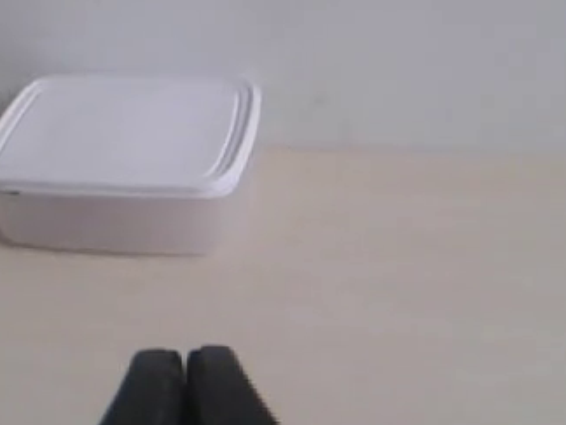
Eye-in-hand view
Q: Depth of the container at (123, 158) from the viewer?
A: Looks like 56.2 centimeters.
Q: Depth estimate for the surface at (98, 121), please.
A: It's roughly 59.8 centimeters from the lens.
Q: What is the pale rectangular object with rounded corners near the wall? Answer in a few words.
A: A container with a lid
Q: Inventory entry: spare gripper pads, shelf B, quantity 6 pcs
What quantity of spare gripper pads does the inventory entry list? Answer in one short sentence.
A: The entry lists 6 pcs of spare gripper pads.
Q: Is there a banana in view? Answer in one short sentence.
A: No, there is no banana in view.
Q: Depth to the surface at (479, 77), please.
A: It's 61.5 centimeters away.
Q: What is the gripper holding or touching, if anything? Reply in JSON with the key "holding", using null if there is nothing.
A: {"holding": null}
